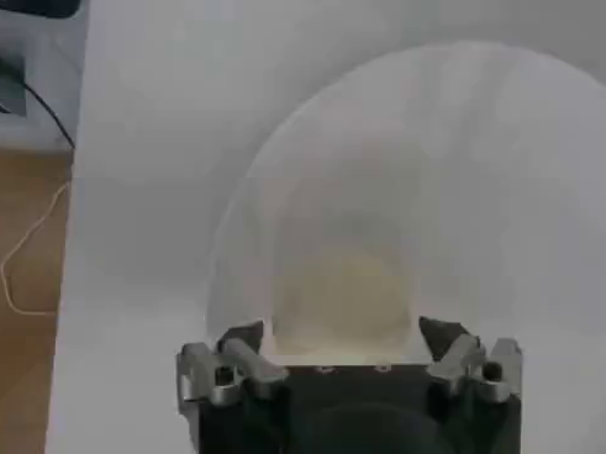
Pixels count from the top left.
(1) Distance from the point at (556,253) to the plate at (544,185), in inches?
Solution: 1.8 in or so.
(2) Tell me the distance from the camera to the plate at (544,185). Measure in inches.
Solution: Estimated at 9.7 in.
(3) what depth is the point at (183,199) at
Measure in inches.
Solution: 9.4 in, roughly.
